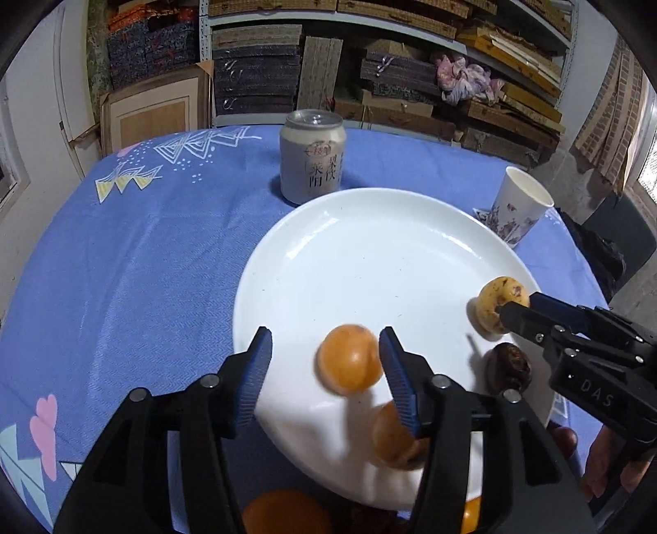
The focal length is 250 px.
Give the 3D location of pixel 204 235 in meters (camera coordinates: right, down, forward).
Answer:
(-0.114, -0.034, 0.220)

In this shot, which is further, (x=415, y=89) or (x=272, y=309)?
(x=415, y=89)

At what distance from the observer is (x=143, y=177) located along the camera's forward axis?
27.4cm

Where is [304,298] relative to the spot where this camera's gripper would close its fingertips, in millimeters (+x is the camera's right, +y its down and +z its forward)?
(-14, -16, 46)

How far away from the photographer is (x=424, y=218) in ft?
0.755

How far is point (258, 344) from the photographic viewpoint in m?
0.102

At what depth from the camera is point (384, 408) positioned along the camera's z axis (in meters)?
0.111

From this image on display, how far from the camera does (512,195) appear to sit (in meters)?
0.210

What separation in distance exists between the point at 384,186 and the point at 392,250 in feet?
0.377

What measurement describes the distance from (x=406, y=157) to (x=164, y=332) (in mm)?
381

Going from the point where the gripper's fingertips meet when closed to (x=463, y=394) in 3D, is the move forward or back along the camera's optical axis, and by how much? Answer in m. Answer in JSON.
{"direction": "back", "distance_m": 0.065}

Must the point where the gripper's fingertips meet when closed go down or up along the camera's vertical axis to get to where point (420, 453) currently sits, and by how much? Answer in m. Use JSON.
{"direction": "down", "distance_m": 0.048}

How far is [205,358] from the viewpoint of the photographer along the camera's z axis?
0.497 feet

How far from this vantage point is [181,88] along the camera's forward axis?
741 millimetres

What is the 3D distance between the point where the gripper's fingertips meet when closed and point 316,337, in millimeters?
34

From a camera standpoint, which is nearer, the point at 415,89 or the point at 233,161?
the point at 233,161

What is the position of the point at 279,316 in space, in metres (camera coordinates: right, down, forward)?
(-0.030, 0.030, 0.161)

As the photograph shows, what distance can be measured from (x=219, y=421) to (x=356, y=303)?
13.5 cm

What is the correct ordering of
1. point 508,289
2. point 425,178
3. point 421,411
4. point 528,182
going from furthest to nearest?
1. point 425,178
2. point 528,182
3. point 508,289
4. point 421,411

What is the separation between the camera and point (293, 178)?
23.3 centimetres

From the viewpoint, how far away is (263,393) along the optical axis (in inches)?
4.49

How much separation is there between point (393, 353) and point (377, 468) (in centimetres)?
7.4

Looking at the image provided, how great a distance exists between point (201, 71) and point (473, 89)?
1.183m

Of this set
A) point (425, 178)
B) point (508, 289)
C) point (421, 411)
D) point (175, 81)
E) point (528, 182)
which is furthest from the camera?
point (175, 81)

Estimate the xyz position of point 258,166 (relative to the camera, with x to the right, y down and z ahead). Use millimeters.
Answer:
(-83, -131, 292)

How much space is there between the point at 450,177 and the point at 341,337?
324mm

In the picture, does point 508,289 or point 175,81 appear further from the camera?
point 175,81
